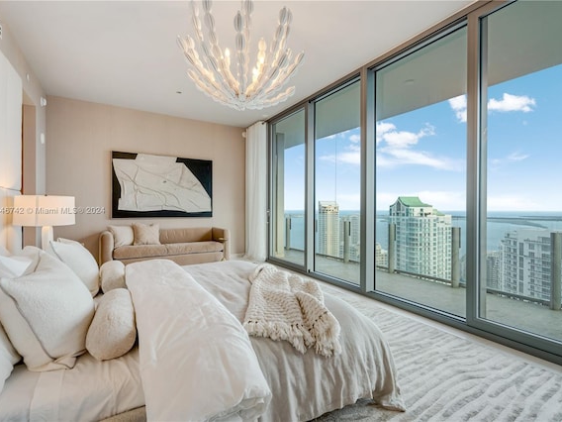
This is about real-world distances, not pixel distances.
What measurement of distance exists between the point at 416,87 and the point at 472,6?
85cm

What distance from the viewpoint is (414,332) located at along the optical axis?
2.51m

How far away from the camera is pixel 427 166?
3043mm

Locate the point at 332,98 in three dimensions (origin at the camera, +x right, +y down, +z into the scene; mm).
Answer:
(763, -1634, 4327)

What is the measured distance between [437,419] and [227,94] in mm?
2566

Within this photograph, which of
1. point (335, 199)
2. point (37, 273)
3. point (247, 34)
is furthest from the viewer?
point (335, 199)

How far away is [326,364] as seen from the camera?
1.40m

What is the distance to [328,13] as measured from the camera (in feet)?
8.58

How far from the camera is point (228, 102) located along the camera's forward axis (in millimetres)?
2670

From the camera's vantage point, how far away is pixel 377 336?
5.28ft

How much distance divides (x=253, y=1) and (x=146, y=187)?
3.79 m

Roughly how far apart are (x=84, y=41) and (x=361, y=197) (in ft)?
11.2

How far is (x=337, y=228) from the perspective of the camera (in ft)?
14.0

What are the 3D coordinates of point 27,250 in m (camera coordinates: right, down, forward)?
(-1.94, 0.30, 2.39)

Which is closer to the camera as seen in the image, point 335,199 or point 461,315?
point 461,315

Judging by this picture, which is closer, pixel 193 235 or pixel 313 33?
pixel 313 33

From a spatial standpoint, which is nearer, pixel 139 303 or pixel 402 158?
pixel 139 303

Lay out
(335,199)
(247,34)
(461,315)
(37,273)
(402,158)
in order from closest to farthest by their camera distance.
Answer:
(37,273) < (247,34) < (461,315) < (402,158) < (335,199)

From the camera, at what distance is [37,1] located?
2.59m

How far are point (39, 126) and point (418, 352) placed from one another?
5124 millimetres

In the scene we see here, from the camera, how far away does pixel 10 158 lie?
277 cm

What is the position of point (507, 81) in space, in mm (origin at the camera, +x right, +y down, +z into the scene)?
(1866, -1065, 2384)

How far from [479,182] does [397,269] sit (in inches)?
51.8
